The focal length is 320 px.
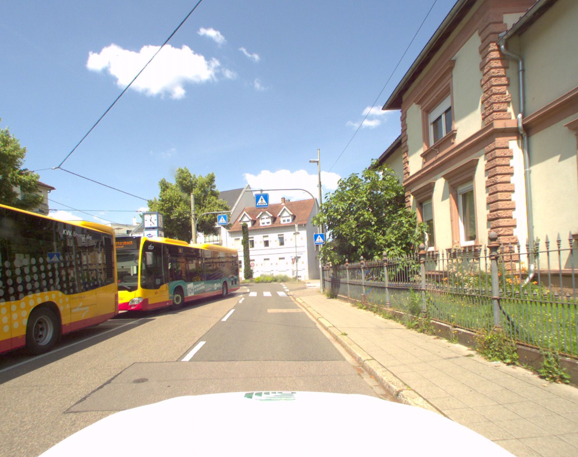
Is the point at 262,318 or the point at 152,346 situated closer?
the point at 152,346

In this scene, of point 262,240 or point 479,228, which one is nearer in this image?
point 479,228

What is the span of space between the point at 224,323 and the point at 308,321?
247 centimetres

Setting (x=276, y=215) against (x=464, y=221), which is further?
(x=276, y=215)

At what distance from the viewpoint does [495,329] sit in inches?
182

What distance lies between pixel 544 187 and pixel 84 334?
12.4m

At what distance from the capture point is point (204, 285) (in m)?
15.9

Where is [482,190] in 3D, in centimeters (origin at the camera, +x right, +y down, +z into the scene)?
(557, -102, 1003)

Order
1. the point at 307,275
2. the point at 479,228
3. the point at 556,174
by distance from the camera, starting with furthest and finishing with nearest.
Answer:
the point at 307,275 > the point at 479,228 > the point at 556,174

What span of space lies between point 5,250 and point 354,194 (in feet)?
38.9

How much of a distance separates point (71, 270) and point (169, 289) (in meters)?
4.42

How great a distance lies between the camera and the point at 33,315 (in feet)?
18.8

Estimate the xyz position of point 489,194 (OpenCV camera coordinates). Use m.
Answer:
(5.60, -0.88, 9.71)

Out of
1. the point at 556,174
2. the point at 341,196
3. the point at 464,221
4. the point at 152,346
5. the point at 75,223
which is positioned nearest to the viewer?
the point at 152,346

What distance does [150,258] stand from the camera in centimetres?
1104

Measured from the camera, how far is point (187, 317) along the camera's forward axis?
1051cm

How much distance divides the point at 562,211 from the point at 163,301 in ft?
40.6

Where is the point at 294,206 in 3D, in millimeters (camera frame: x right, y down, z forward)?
(673, -3510, 54780)

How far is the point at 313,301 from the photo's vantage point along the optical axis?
46.5 ft

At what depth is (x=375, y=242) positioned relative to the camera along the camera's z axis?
1333 cm

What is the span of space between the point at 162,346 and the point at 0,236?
4974 mm

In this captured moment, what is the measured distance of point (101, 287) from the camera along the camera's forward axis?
8353 millimetres

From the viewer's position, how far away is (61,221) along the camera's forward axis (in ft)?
22.8
